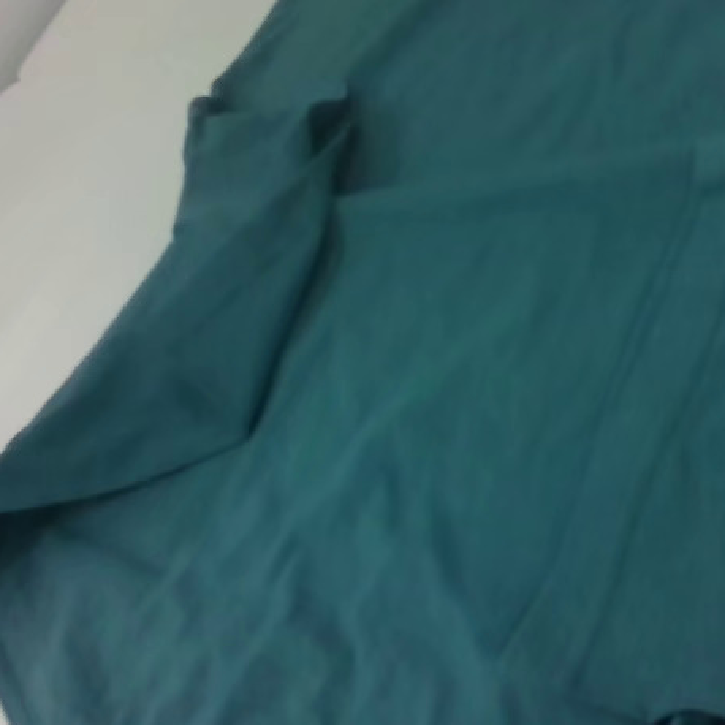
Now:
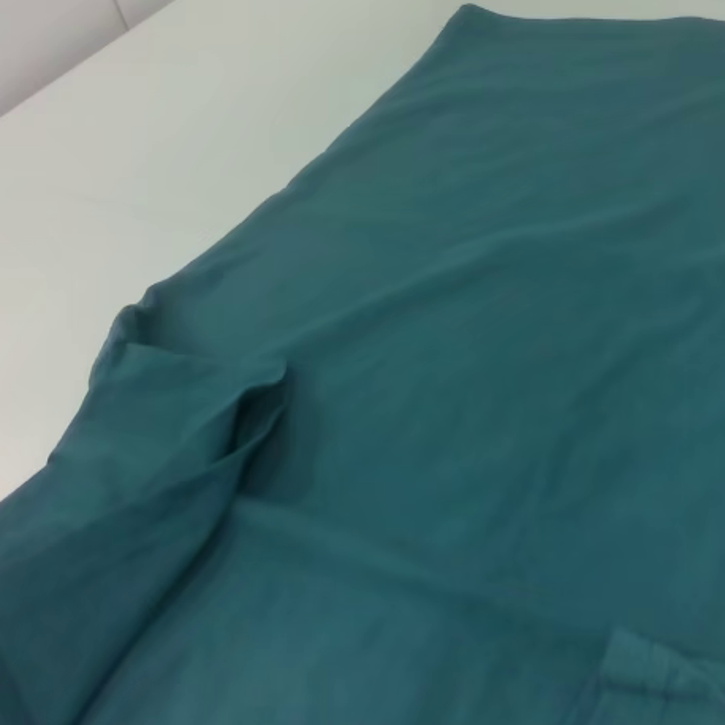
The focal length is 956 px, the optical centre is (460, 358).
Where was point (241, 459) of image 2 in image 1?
[328, 163]
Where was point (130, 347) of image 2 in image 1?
[208, 120]
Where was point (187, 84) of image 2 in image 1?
out of view
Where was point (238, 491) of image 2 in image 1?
[335, 194]
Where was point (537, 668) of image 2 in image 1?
[636, 207]
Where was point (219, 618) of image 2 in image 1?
[351, 290]
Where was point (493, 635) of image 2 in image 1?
[590, 202]
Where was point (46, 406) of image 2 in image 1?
[163, 212]
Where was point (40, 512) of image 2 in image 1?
[178, 268]
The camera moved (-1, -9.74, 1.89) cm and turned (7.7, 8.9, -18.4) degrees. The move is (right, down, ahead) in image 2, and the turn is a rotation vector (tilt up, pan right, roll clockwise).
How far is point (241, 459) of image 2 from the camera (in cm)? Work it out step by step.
Same point in image 1: (328, 163)
Lens distortion: small
Corrected for the turn = (328, 163) rotated by (-7.7, -8.9, 18.4) degrees = (228, 233)
Disparity in y = 233 - 459 = -226 px
Pixels from centre = 233 - 358 = -125 px
Depth = (focal length * move down - pixels from centre * move ahead) / disparity = (956 * (-9.74) - (-125) * 1.89) / (-226) = (-9311.44 - (-236.25)) / (-226) = -9075.19 / (-226) = 40.2 cm
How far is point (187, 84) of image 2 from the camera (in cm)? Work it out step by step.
Same point in image 1: out of view, so can't triangulate
Estimated depth ~ 77.2 cm
